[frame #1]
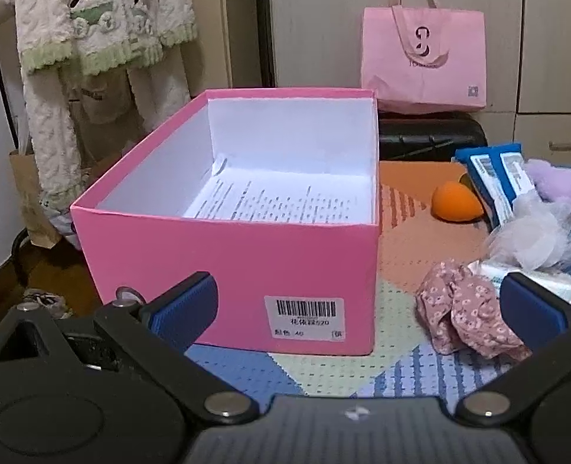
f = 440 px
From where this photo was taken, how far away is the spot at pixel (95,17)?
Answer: Approximately 34.2 inches.
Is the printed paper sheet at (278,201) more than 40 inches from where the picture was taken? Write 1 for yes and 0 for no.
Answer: 0
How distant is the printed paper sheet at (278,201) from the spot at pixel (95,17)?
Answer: Approximately 28.9 inches.
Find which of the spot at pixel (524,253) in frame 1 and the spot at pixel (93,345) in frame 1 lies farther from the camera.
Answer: The spot at pixel (524,253) in frame 1.
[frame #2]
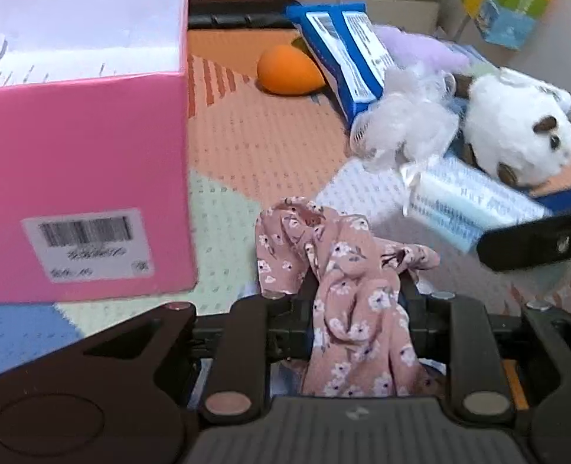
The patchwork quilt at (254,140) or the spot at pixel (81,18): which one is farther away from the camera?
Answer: The spot at pixel (81,18).
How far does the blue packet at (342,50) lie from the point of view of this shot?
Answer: Approximately 12.6 inches.
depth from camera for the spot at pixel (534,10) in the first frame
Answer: Approximately 37.9 inches.
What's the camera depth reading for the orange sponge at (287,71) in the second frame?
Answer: Approximately 12.8 inches.
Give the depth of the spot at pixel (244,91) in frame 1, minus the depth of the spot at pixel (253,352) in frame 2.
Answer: 16.4 inches.
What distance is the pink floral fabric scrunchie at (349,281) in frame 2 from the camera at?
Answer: Approximately 4.7 inches.
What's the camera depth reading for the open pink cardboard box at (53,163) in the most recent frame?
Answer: Approximately 5.3 inches.
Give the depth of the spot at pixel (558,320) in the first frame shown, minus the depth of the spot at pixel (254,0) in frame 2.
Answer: -31.9 inches.
